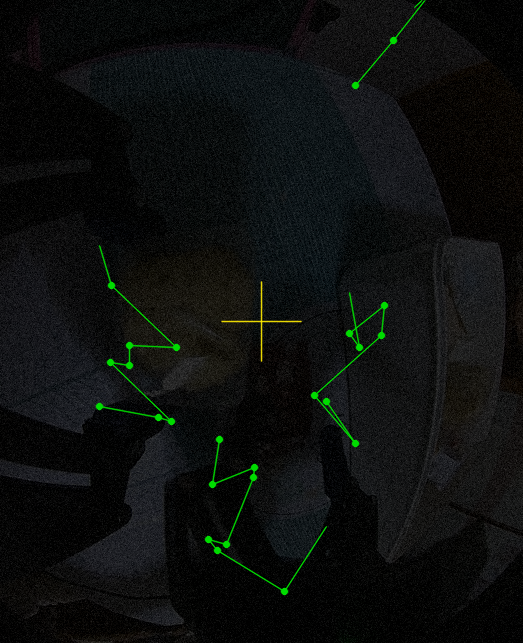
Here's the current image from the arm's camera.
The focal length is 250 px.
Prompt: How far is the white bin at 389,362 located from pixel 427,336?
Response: 1.4 inches

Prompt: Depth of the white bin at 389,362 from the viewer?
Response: I'd say 5.3 inches.

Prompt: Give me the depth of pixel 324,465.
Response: That's 5.7 inches.

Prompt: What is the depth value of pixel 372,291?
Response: It's roughly 5.4 inches from the lens.

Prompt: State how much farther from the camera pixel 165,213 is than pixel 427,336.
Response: Pixel 165,213 is 0.9 inches farther back.

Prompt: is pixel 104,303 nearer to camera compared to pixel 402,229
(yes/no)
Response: yes

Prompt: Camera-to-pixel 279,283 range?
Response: Roughly 6.1 inches.

